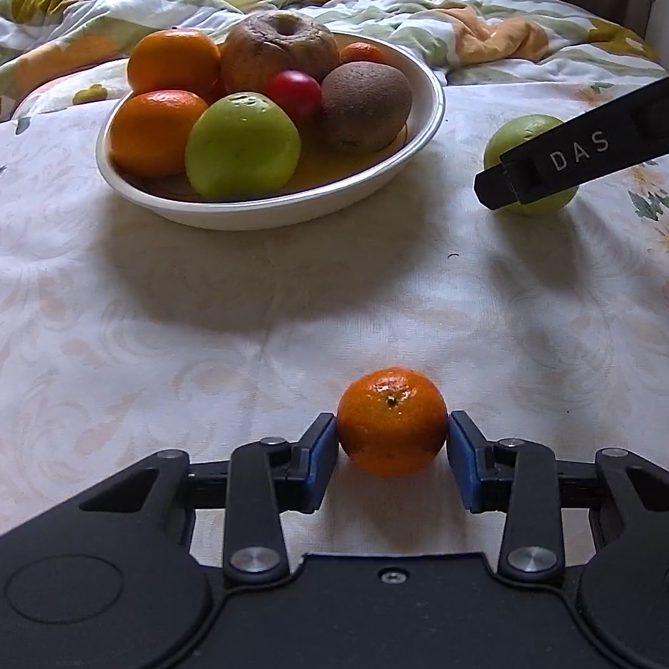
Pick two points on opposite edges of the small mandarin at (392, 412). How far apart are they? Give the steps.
Real span ≈ 3.3 cm
Edge pixels: (392, 367), (392, 477)
Apparent span = 477 - 367 = 110 px
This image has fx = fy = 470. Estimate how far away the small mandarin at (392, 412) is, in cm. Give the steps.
Distance from the camera = focal length × real span / apparent span = 470 × 3.3 / 110 = 14.1 cm
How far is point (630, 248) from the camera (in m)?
0.222
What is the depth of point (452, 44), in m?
0.654
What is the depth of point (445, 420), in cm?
13.8
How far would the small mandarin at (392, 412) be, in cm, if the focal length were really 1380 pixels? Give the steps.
Distance from the camera = focal length × real span / apparent span = 1380 × 3.3 / 110 = 41.4 cm
